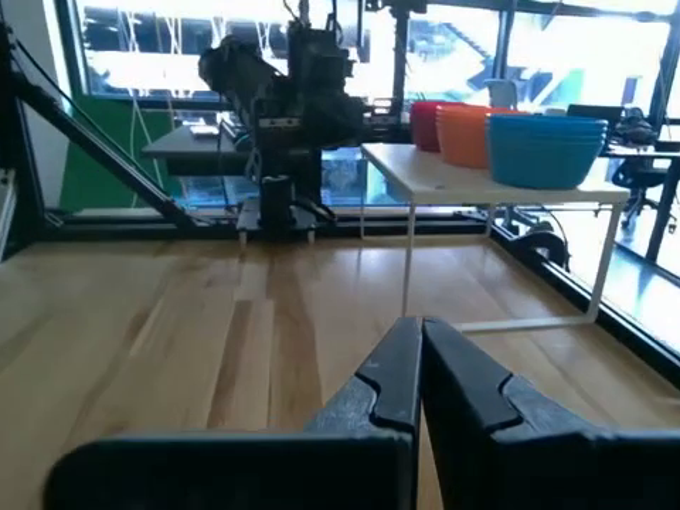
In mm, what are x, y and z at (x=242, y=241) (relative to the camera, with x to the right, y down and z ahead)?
(-148, -21, 742)

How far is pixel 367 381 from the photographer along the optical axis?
0.07 meters

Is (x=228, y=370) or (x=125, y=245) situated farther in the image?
(x=125, y=245)

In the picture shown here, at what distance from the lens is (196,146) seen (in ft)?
3.81

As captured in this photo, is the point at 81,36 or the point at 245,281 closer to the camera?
the point at 245,281

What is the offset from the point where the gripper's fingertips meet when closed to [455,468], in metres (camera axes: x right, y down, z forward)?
(-0.001, 0.016, -0.033)

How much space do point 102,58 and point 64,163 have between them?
71.5 centimetres

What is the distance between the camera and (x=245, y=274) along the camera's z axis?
0.64 m

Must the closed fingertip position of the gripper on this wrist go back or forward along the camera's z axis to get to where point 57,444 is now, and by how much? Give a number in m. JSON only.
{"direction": "forward", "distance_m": 0.239}

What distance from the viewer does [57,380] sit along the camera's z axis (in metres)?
0.42

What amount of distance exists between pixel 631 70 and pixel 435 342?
4.08 meters

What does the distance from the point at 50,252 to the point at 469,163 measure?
1.938ft

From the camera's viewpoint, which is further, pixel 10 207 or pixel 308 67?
pixel 10 207

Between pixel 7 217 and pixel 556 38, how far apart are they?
11.672 feet

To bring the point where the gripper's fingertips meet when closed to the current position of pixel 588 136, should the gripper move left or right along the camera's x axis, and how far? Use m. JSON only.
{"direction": "right", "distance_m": 0.221}

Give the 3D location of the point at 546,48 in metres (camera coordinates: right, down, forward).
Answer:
(1.480, -1.480, 3.240)

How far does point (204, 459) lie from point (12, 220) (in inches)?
32.46

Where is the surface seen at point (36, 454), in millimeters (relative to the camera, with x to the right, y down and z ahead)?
(-208, 137, 337)

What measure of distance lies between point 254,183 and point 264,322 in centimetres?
31.3

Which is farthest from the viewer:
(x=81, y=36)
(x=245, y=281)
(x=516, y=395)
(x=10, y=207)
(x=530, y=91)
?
(x=530, y=91)

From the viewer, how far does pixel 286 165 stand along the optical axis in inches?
29.72

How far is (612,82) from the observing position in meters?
3.31

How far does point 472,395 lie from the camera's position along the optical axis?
6.8cm

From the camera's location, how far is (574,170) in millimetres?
445

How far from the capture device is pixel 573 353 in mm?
452

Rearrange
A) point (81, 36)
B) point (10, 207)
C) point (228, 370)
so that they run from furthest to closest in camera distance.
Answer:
point (81, 36), point (10, 207), point (228, 370)

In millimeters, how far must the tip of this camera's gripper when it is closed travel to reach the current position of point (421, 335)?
15
